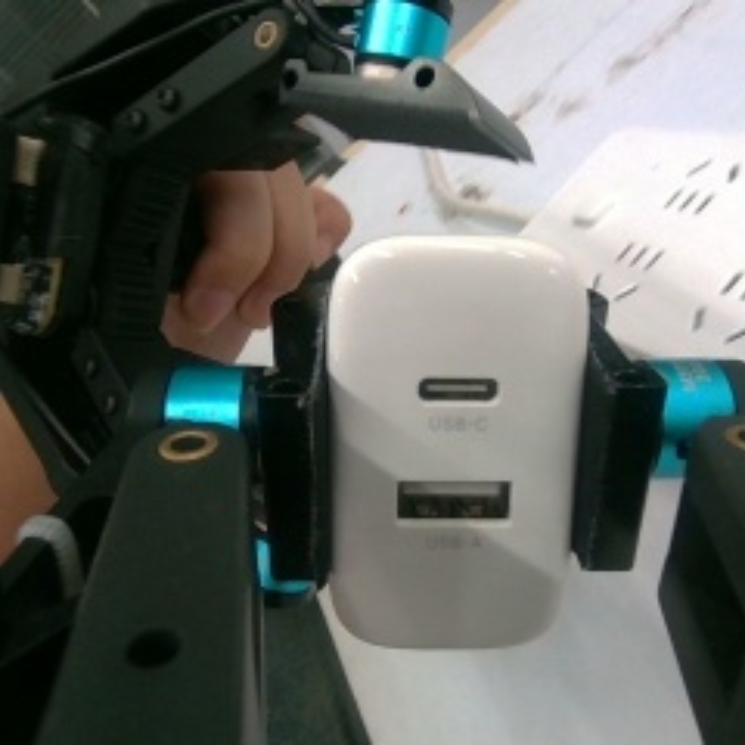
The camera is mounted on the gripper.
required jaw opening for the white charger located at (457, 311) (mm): 34
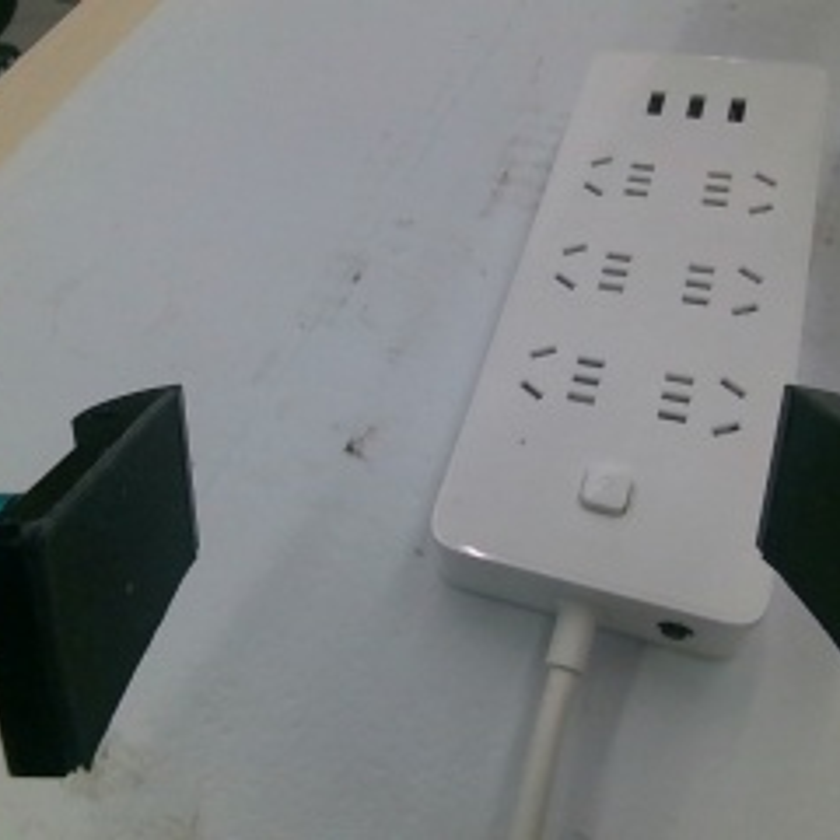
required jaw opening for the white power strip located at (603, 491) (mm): 86
